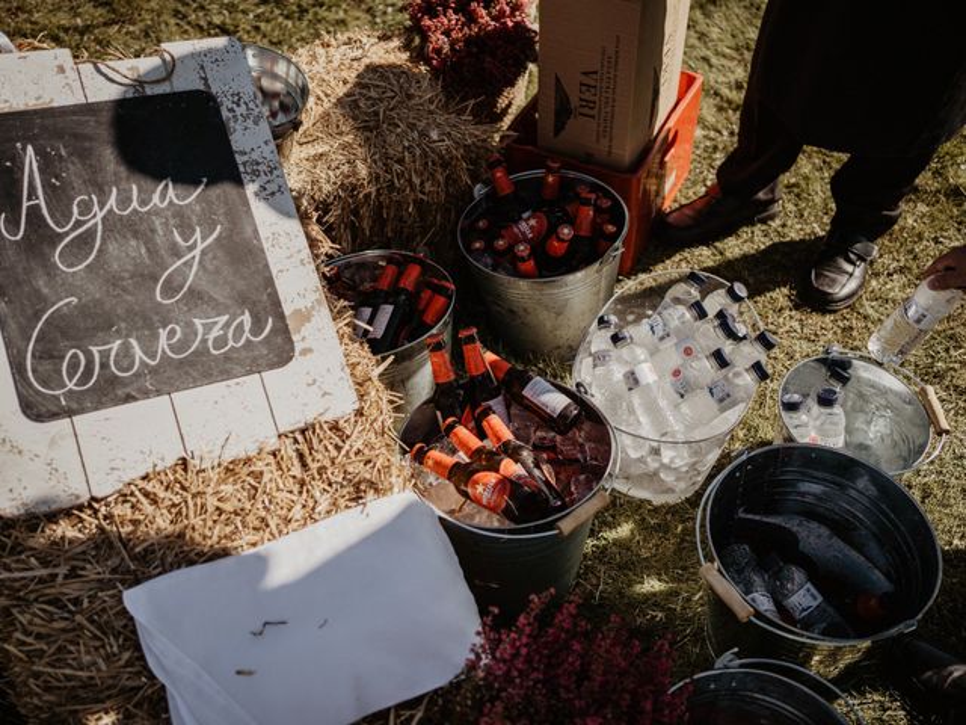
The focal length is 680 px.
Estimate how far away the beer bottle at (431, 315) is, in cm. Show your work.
Opposite edges: (442, 283), (414, 339)
True size ≈ 25.7 cm
Size in pixels = √((442 − 414)² + (339 − 283)²) = 63 px
Distance from the camera = focal length × true size ÷ size in pixels = 680 × 25.7 ÷ 63 = 277.4 cm
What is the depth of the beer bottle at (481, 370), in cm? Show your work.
Opposite edges: (474, 327), (502, 420)
True size ≈ 37.0 cm
Size in pixels = √((502 − 474)² + (420 − 327)²) = 97 px
Distance from the camera = focal length × true size ÷ size in pixels = 680 × 37.0 ÷ 97 = 259.4 cm
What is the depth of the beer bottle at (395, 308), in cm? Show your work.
Opposite edges: (419, 264), (372, 350)
True size ≈ 40.8 cm
Size in pixels = √((419 − 372)² + (350 − 264)²) = 98 px
Distance from the camera = focal length × true size ÷ size in pixels = 680 × 40.8 ÷ 98 = 283.1 cm
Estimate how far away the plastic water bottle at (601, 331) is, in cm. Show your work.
Opposite edges: (605, 314), (594, 353)
True size ≈ 16.6 cm
Size in pixels = √((605 − 594)² + (353 − 314)²) = 41 px
Distance from the camera = focal length × true size ÷ size in pixels = 680 × 16.6 ÷ 41 = 275.3 cm
